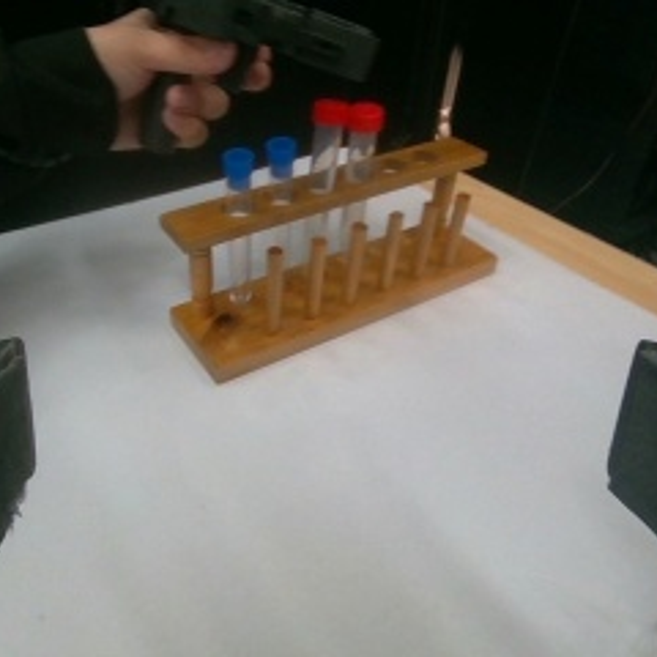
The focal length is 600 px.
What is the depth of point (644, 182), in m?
1.47
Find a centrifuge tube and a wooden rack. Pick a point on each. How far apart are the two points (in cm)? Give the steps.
Centrifuge tube: at (236, 157), depth ≈ 32.9 cm
Wooden rack: at (329, 294), depth ≈ 40.4 cm
Gap across the image ≈ 9.3 cm
Depth gap = 40.4 - 32.9 = 7.5 cm
Total distance = sqrt(gap across the image^2 + depth gap^2) = sqrt(9.3^2 + 7.5^2) = 11.9 cm
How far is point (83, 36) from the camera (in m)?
0.34
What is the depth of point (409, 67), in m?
1.45
